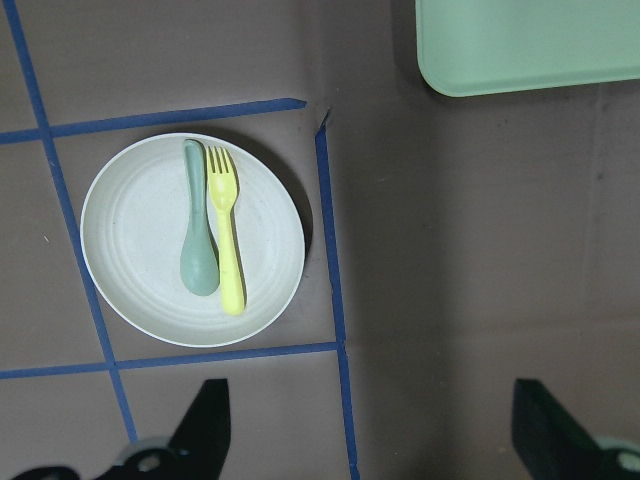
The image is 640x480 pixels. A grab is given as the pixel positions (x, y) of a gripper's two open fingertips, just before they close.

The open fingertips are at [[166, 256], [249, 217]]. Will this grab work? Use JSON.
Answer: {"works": true}

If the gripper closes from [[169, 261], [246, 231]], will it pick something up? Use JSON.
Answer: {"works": true}

